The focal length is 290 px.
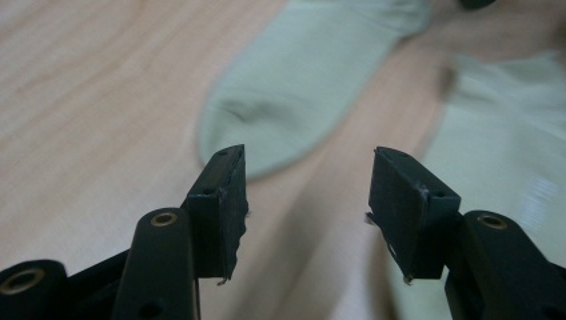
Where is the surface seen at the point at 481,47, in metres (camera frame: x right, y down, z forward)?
(0.134, -0.077, 0.195)

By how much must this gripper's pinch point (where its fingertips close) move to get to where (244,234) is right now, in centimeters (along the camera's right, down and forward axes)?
(-2.8, 2.8, 2.8)

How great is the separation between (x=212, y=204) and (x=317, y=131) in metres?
0.102

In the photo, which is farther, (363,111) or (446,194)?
(363,111)

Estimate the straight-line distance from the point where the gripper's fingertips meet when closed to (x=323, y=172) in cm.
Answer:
4.3

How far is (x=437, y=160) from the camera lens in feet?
0.519

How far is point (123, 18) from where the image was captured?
194 millimetres

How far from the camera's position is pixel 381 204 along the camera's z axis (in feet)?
0.317

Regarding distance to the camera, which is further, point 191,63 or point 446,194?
point 191,63

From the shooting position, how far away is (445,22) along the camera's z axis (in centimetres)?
20.4

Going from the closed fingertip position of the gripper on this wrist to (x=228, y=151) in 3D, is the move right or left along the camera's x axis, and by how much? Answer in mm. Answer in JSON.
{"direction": "left", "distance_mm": 28}

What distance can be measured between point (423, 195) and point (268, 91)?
0.122 meters

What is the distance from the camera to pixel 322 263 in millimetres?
137

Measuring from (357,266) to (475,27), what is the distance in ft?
0.615

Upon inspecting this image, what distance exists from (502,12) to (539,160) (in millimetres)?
122

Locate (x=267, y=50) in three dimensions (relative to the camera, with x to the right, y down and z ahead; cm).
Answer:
(-1.0, -7.1, 18.7)

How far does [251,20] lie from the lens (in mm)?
197

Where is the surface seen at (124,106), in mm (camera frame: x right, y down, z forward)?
(-91, -31, 166)

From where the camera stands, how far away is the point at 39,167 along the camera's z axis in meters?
0.150

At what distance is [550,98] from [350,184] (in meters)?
0.136

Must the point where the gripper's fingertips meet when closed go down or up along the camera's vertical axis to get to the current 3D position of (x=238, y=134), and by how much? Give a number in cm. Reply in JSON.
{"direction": "up", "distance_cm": 2.2}

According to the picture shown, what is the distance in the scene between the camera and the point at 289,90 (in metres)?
0.176

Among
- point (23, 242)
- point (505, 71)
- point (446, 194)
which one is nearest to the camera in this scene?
point (446, 194)

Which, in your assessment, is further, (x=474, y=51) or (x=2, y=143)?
(x=474, y=51)

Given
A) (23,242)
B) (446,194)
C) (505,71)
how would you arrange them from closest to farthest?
(446,194) < (23,242) < (505,71)

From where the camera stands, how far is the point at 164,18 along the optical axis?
0.640 feet

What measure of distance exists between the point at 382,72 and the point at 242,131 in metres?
0.097
